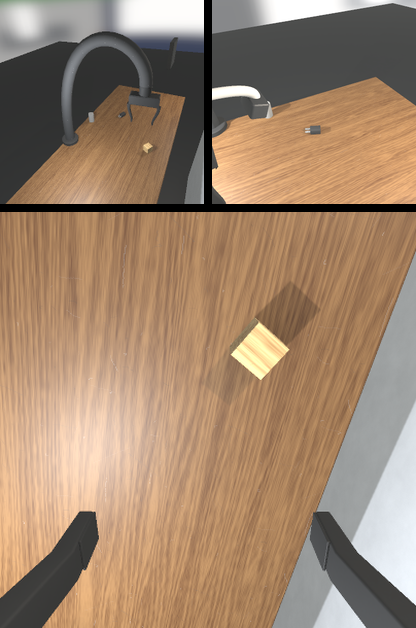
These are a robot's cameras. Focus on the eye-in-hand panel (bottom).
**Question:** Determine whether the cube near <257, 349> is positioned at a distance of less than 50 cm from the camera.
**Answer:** Yes

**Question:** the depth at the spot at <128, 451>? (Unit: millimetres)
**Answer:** 342 mm

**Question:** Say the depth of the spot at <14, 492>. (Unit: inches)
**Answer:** 14.3 in

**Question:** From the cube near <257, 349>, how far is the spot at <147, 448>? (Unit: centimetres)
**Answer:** 14.7 cm

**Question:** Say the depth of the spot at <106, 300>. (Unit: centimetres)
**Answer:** 28.5 cm

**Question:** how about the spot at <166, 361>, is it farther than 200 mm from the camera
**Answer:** Yes

